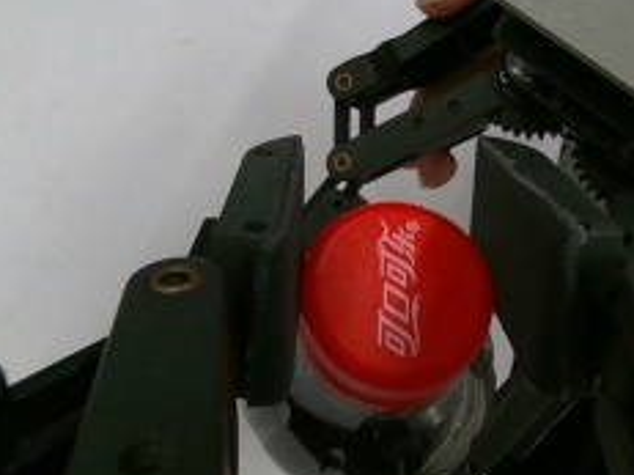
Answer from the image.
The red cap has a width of 3.2 centimetres.
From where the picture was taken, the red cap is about 9.4 centimetres away.
